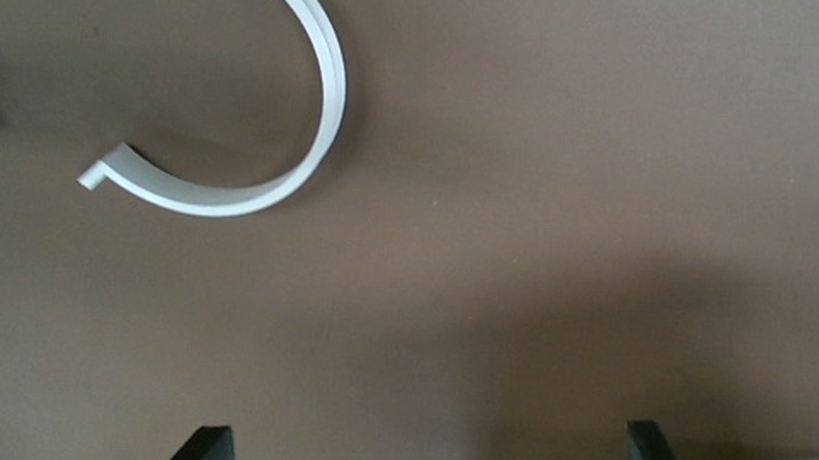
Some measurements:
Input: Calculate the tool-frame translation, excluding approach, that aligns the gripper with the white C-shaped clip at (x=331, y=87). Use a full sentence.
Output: In the gripper's frame, pointing the fingers straight at the white C-shaped clip at (x=331, y=87) calls for a shift of 7.0 cm to the left and 10.0 cm up.
